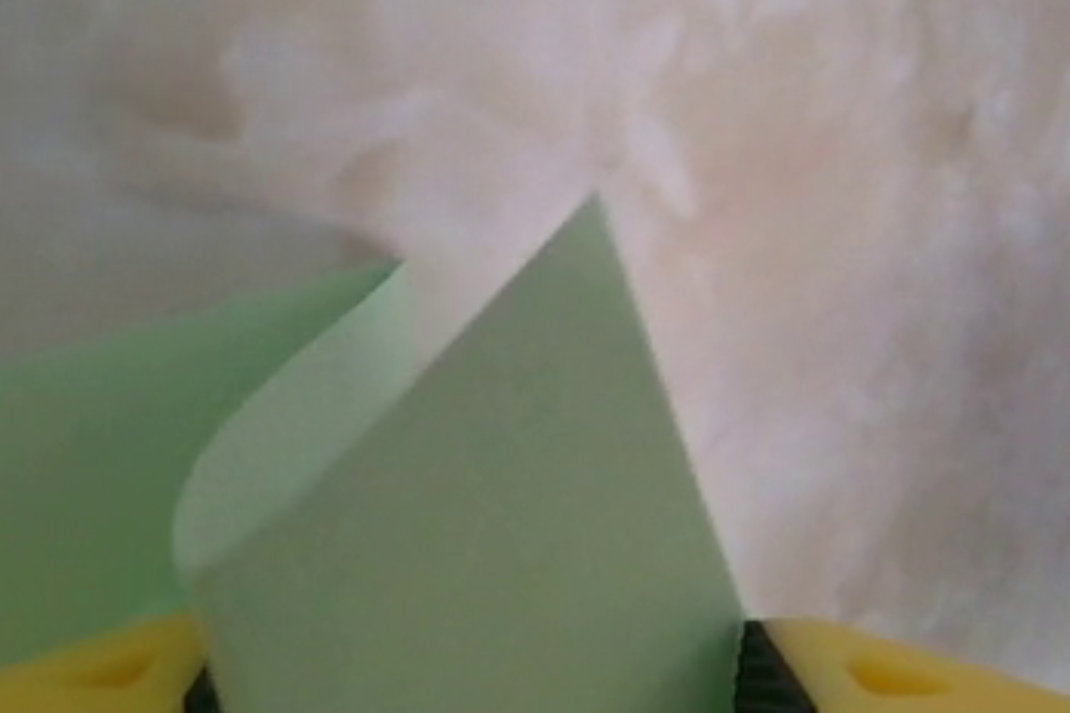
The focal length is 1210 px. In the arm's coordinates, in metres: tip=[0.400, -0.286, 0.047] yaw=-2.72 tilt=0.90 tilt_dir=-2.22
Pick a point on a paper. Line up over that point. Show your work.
Paper: at (468, 603)
Spot straight below the gripper: (503, 672)
Gap right in the image ~ -0.009 m
Gap up in the image ~ 0.009 m
Image right, in the arm's axes = (cos(yaw), sin(yaw)) = (cos(-2.72), sin(-2.72)) = (-0.912, -0.409)
Image up, in the arm's axes = (-sin(yaw), cos(yaw)) = (0.409, -0.912)
Move = gap right * image right + gap up * image up = -0.009 * (-0.912, -0.409) + 0.009 * (0.409, -0.912) = (0.012, -0.005) m
Target = tip + move = (0.400, -0.286) + (0.012, -0.005) = (0.412, -0.291) m
Distance to move = sqrt(0.012**2 + (-0.005)**2) = 0.013 m
Already lined up (within 0.02 m)? 0.013 < 0.02, so yes
